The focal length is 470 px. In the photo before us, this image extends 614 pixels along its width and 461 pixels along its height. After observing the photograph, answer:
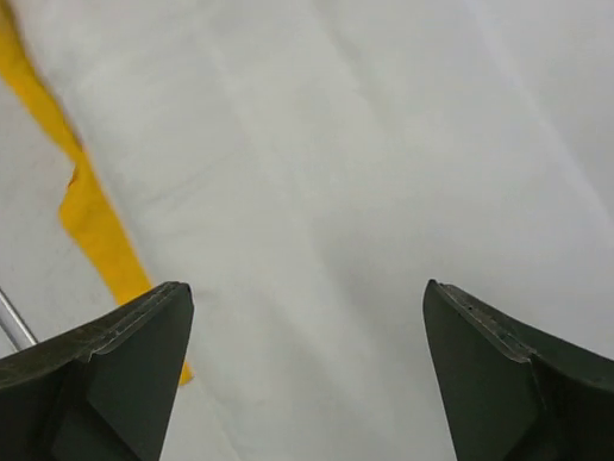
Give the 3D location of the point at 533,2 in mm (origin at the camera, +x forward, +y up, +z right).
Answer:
(223, 110, 109)

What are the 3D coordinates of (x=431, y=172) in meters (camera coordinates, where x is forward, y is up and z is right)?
(0.235, 0.029, 0.062)

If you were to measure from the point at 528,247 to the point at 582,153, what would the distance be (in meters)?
0.052

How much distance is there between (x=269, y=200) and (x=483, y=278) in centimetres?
11.7

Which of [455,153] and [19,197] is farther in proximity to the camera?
[19,197]

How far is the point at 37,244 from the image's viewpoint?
358mm

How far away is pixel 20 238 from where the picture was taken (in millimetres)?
361

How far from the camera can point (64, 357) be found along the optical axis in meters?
0.084

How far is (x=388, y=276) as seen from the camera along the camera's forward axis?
0.245m

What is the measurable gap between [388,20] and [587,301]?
0.171 meters

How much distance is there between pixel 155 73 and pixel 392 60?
12.5 centimetres

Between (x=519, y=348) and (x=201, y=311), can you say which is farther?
(x=201, y=311)

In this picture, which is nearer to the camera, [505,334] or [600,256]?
[505,334]

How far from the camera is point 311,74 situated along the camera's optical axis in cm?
23.8

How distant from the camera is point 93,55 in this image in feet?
0.827

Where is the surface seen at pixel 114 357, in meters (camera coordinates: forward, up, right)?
(0.093, -0.025, -0.038)

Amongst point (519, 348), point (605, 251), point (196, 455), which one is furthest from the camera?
point (196, 455)

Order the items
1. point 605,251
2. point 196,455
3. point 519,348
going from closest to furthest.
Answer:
point 519,348 → point 605,251 → point 196,455

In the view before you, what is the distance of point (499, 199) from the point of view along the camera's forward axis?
233 mm

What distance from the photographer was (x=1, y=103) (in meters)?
0.359

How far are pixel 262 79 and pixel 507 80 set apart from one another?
12.2 cm

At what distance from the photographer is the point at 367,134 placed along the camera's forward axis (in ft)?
0.778

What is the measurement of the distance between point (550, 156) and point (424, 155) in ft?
0.201
